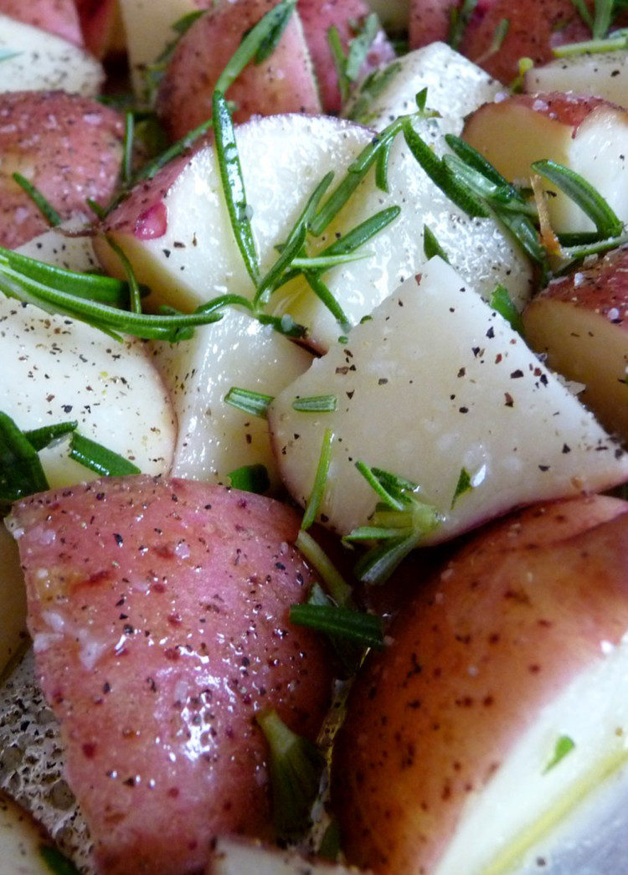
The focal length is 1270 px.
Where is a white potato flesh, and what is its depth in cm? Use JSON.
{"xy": [275, 213], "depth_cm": 14.4}
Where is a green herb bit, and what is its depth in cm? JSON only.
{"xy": [234, 186], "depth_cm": 14.0}
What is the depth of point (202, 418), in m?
0.138
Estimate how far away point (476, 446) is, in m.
0.124
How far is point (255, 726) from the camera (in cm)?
11.8
